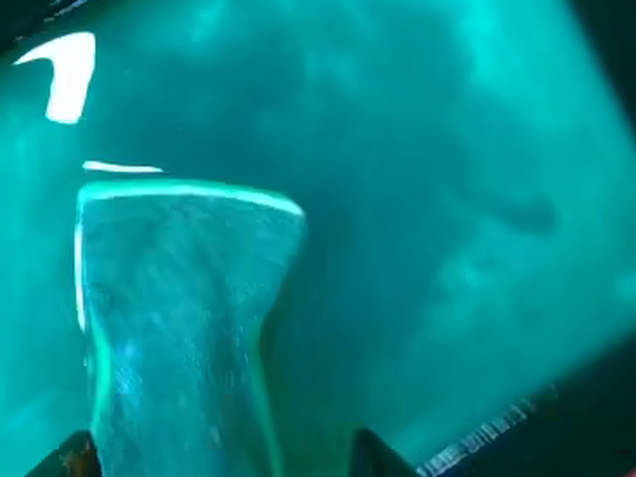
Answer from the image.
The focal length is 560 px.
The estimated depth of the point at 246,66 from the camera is 16.3 centimeters.
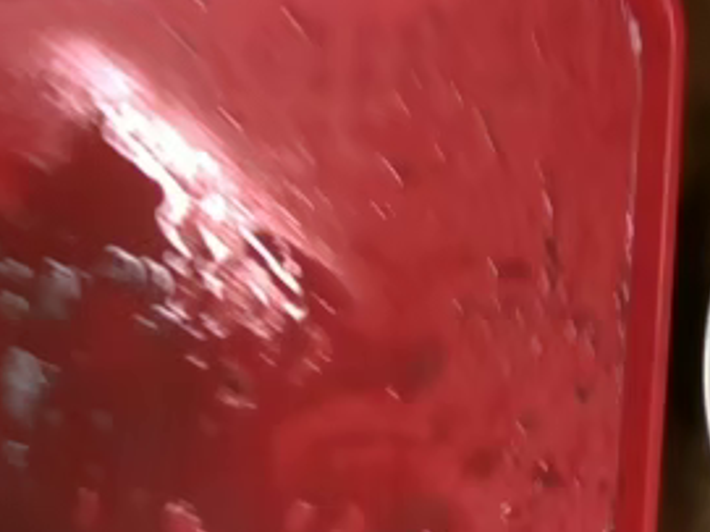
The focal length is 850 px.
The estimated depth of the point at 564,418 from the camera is 27.6 centimeters.
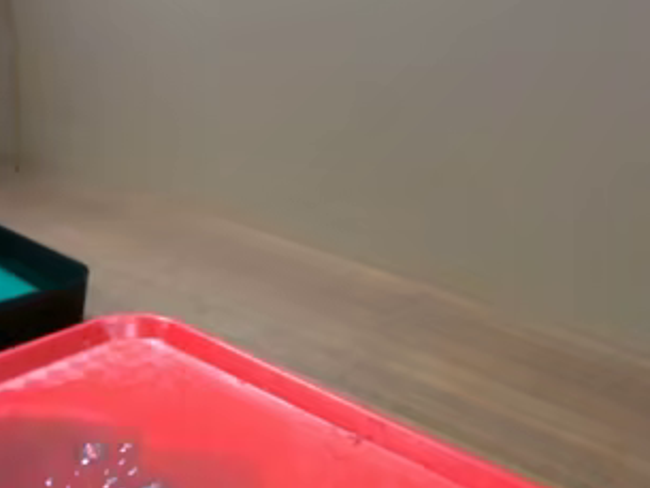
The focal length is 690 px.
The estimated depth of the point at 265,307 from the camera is 62.1 centimeters.
